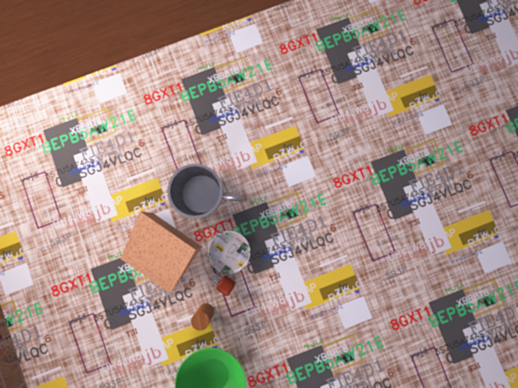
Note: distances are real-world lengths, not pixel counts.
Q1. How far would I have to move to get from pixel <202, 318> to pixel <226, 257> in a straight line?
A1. 112 millimetres.

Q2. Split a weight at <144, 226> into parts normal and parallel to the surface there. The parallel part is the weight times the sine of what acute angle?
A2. 36 degrees.

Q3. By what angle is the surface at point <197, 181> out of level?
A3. 1 degree.

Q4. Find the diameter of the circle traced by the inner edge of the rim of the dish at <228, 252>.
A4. 70 millimetres.

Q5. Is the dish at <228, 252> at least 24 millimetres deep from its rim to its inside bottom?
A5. Nope.

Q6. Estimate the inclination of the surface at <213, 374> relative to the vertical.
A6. 90 degrees.

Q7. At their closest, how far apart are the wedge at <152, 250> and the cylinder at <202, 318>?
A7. 55 millimetres.

